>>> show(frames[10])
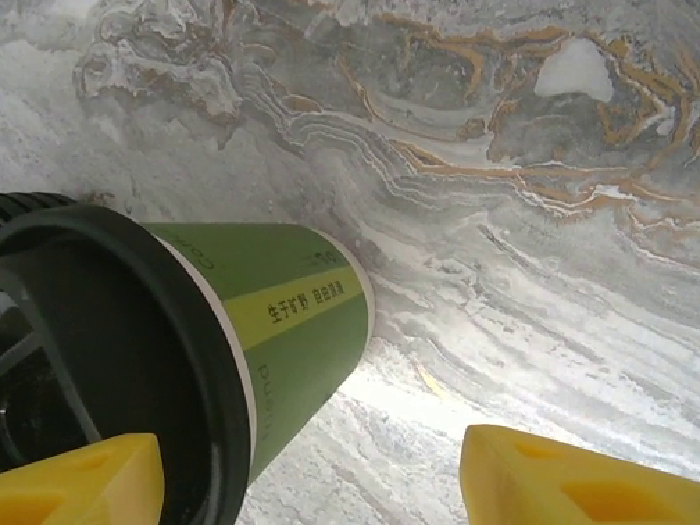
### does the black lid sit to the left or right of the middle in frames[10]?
left

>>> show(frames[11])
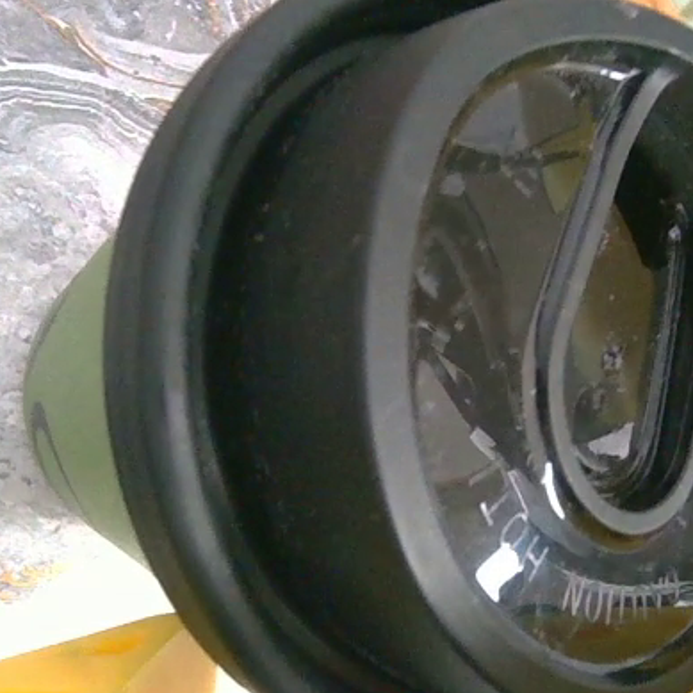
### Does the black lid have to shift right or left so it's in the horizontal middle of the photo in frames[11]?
left

